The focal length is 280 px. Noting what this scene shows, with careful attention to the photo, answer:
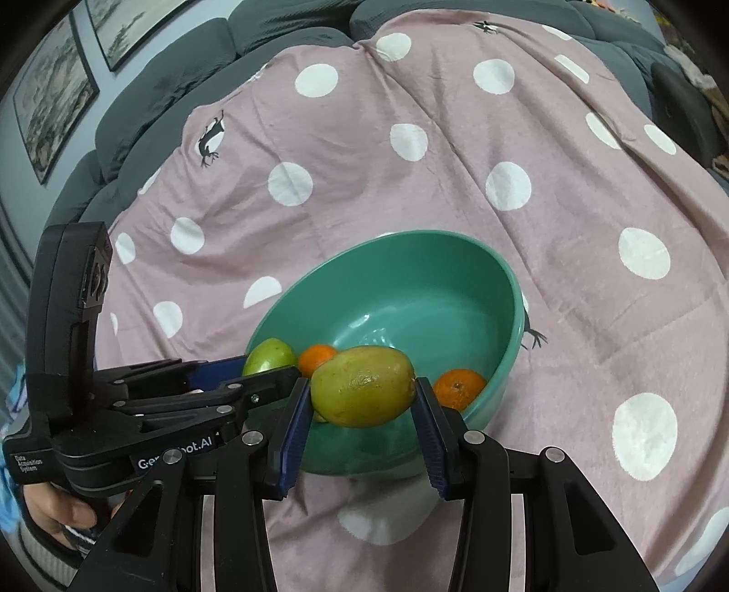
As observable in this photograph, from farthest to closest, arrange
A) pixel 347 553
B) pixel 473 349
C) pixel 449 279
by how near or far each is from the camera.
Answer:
pixel 449 279 → pixel 473 349 → pixel 347 553

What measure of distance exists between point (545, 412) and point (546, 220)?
0.759ft

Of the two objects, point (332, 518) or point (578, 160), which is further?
point (578, 160)

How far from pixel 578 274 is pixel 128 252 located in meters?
0.731

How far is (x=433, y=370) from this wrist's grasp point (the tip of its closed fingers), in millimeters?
108

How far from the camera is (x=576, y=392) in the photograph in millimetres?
158

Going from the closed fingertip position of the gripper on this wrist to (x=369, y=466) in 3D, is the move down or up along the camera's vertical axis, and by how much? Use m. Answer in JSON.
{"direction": "down", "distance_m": 0.032}

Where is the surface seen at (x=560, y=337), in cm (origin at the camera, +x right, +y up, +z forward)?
(17.2, -2.2, 20.1)

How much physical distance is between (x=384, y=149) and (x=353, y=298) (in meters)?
0.259

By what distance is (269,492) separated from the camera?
0.062 metres

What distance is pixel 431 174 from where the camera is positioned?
384 mm

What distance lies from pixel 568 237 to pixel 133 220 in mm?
716

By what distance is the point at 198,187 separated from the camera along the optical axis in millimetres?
372

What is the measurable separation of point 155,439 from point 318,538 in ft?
0.432

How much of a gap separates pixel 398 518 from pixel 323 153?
0.438 metres

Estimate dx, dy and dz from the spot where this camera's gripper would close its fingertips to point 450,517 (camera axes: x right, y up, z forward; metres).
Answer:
(0.051, -0.086, 0.000)

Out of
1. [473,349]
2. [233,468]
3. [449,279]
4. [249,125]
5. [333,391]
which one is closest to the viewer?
[233,468]

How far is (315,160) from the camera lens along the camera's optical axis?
1.217 ft

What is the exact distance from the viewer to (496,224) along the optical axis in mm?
316

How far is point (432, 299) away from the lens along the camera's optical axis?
0.261 m

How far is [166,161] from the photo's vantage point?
0.390 metres

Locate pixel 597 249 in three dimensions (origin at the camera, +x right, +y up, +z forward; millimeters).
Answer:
(250, 67, 218)

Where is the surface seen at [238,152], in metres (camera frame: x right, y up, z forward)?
(-0.195, 0.249, 0.357)

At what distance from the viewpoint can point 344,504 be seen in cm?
16.1

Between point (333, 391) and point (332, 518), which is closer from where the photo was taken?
point (333, 391)

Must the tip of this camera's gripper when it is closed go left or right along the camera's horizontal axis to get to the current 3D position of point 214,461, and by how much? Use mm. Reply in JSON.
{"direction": "left", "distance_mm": 45}
